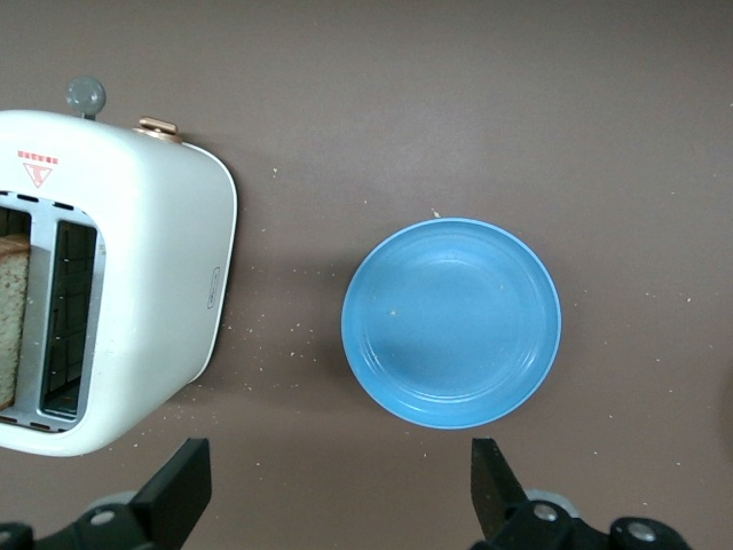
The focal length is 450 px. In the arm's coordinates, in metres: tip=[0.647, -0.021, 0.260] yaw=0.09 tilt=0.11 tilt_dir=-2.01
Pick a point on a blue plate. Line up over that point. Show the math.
Blue plate: at (451, 314)
Spot straight below the gripper: (375, 295)
Offset right in the picture ≈ 0.072 m
Offset up in the picture ≈ -0.021 m
Picture right, in the arm's axes = (cos(yaw), sin(yaw)) = (cos(0.09), sin(0.09)) = (0.996, 0.090)
Picture up, in the arm's axes = (-sin(yaw), cos(yaw)) = (-0.090, 0.996)
Move = offset right × picture right + offset up × picture up = 0.072 × (0.996, 0.090) + (-0.021) × (-0.090, 0.996) = (0.074, -0.014) m
New position = tip + move = (0.647, -0.021) + (0.074, -0.014) = (0.721, -0.035) m
Distance to move = √(0.074² + (-0.014)²) = 0.075 m
Already lined up (within 0.02 m)? 0.075 ≥ 0.02, so no
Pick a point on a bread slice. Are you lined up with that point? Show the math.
Bread slice: at (14, 246)
Spot straight below the gripper: (375, 295)
Offset right in the picture ≈ -0.210 m
Offset up in the picture ≈ 0.067 m
Picture right, in the arm's axes = (cos(yaw), sin(yaw)) = (cos(0.09), sin(0.09)) = (0.996, 0.090)
Picture up, in the arm's axes = (-sin(yaw), cos(yaw)) = (-0.090, 0.996)
Move = offset right × picture right + offset up × picture up = -0.210 × (0.996, 0.090) + 0.067 × (-0.090, 0.996) = (-0.215, 0.048) m
New position = tip + move = (0.647, -0.021) + (-0.215, 0.048) = (0.432, 0.027) m
Distance to move = √((-0.215)² + 0.048²) = 0.220 m
Lined up (within 0.02 m)? 0.220 ≥ 0.02, so no
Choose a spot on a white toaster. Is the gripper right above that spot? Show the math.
White toaster: at (126, 212)
Spot straight below the gripper: (375, 295)
Offset right in the picture ≈ -0.142 m
Offset up in the picture ≈ 0.086 m
Picture right, in the arm's axes = (cos(yaw), sin(yaw)) = (cos(0.09), sin(0.09)) = (0.996, 0.090)
Picture up, in the arm's axes = (-sin(yaw), cos(yaw)) = (-0.090, 0.996)
Move = offset right × picture right + offset up × picture up = -0.142 × (0.996, 0.090) + 0.086 × (-0.090, 0.996) = (-0.149, 0.073) m
New position = tip + move = (0.647, -0.021) + (-0.149, 0.073) = (0.498, 0.052) m
Distance to move = √((-0.149)² + 0.073²) = 0.166 m
Lined up (within 0.02 m)? 0.166 ≥ 0.02, so no
